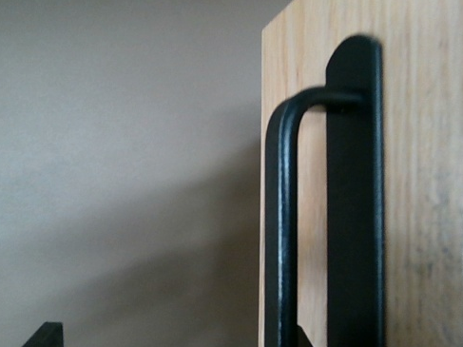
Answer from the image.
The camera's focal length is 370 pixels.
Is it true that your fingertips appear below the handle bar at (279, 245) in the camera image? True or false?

True.

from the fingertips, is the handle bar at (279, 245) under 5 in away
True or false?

True.

